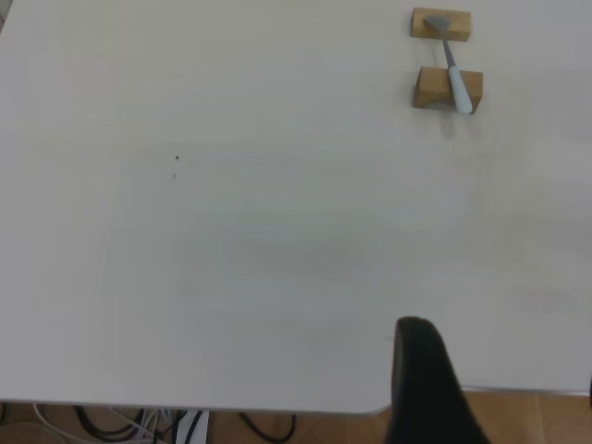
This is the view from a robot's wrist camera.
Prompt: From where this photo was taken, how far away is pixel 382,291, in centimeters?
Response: 48.9 centimeters

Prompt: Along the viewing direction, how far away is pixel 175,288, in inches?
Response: 19.4 inches

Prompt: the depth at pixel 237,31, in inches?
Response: 24.4 inches

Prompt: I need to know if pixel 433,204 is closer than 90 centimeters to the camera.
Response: yes

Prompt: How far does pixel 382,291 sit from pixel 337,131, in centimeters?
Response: 17.1 centimeters

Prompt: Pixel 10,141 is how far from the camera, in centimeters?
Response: 56.0 centimeters

